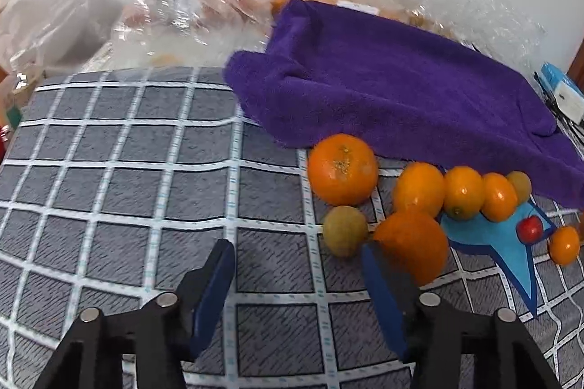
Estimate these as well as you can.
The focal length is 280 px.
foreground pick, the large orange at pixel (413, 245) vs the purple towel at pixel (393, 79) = large orange
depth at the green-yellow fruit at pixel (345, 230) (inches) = 5
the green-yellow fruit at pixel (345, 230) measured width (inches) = 1
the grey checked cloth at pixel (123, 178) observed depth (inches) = 6
